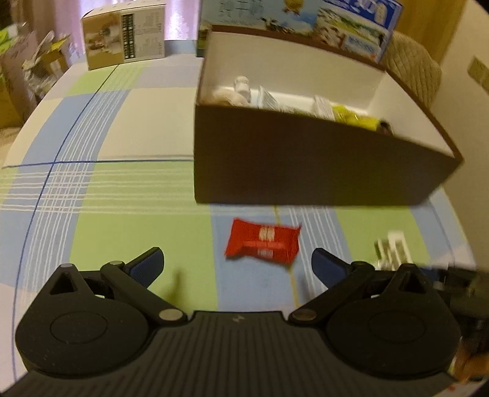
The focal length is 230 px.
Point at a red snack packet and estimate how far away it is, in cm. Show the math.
Position in the image: (275, 243)
Endpoints: (229, 237), (298, 246)
Size in pixels = sqrt((298 - 229)**2 + (246 - 237)**2) = 70 px
Real size ~ 6.3 cm
Depth = focal length * real size / size in pixels = 230 * 6.3 / 70 = 20.7 cm
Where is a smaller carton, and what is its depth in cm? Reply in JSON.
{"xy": [123, 32], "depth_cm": 33.6}
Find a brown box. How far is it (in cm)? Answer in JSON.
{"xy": [253, 156], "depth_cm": 18.1}
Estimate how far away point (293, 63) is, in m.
0.336
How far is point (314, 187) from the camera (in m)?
0.221
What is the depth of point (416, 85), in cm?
59.8
